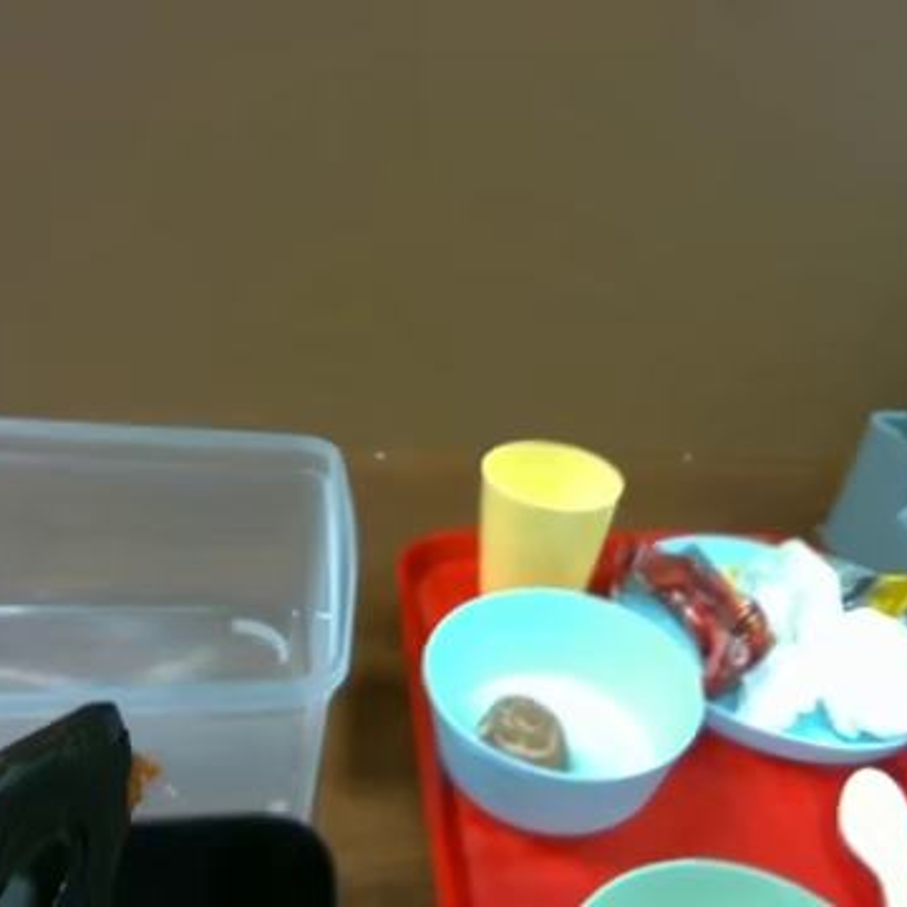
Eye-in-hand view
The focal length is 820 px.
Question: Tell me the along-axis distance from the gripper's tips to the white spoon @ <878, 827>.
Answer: The white spoon @ <878, 827>: 6.6 inches.

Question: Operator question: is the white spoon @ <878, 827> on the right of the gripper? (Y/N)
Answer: Y

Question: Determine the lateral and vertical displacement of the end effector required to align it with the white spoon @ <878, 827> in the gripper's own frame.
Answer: You'd move 5.7 inches to the right and 8.6 inches down.

